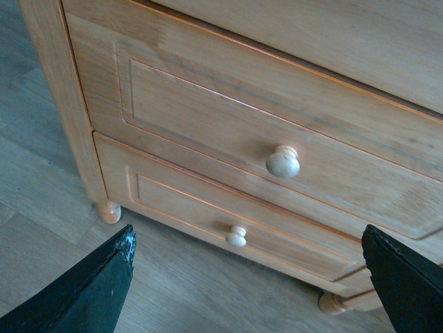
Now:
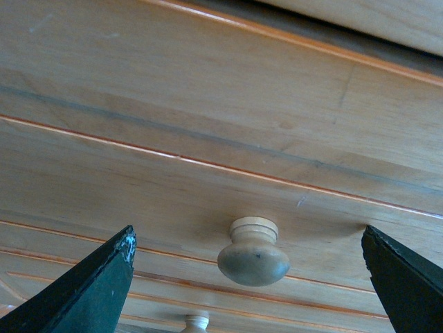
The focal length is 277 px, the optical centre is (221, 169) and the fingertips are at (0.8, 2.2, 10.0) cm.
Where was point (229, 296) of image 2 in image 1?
[264, 207]
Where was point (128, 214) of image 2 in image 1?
[226, 137]
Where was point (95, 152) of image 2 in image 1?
[224, 103]
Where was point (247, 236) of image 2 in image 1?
[282, 151]
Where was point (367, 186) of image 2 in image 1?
[338, 133]
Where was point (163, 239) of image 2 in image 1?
[237, 156]
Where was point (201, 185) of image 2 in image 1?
[265, 124]
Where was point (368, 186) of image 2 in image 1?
[339, 134]
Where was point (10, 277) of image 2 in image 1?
[136, 178]
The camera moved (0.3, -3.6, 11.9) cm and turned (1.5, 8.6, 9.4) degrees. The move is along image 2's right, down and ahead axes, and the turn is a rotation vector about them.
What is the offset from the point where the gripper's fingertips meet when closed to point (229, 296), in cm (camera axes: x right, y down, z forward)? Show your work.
Match in image 1: (264, 207)
Lens distortion: small
With the camera's turn undone = (264, 207) rotated by (-1.5, -8.6, -9.4) degrees = (228, 210)
Shift in y = 210 - 296 = -86 px
Pixels from centre = 210 - 169 = 41 px
Depth = (focal length * move down - pixels from centre * move ahead) / shift = (277 * (-3.6) - 41 * 11.9) / (-86) = (-997.2 - 487.9) / (-86) = -1485.1 / (-86) = 17.3 cm
Right of the camera = (x - centre x) * depth / focal length = (229 - 221) * 17.3 / 277 = 0.5 cm
Down from the camera = (y - centre y) * depth / focal length = (296 - 169) * 17.3 / 277 = 7.9 cm
Offset = (right, down, depth) - fingertips = (0.5, 7.9, 17.3) - (0.8, 2.2, 10.0) = (-0.3, 5.7, 7.3) cm
Would the fingertips close on that exact spot? no
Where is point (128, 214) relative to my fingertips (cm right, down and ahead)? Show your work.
Match in image 1: (226, 137)
Lens distortion: small
With the camera's turn undone = (226, 137) rotated by (-1.5, -8.6, -9.4) degrees = (180, 147)
Shift in y = 147 - 214 = -67 px
Pixels from centre = 147 - 169 = -22 px
Depth = (focal length * move down - pixels from centre * move ahead) / shift = (277 * (-3.6) - (-22) * 11.9) / (-67) = (-997.2 - (-261.8)) / (-67) = -735.4 / (-67) = 11.0 cm
Right of the camera = (x - centre x) * depth / focal length = (128 - 221) * 11.0 / 277 = -3.7 cm
Down from the camera = (y - centre y) * depth / focal length = (214 - 169) * 11.0 / 277 = 1.8 cm
Offset = (right, down, depth) - fingertips = (-3.7, 1.8, 11.0) - (0.8, 2.2, 10.0) = (-4.5, -0.4, 1.0) cm
Would the fingertips close on that exact spot? maybe
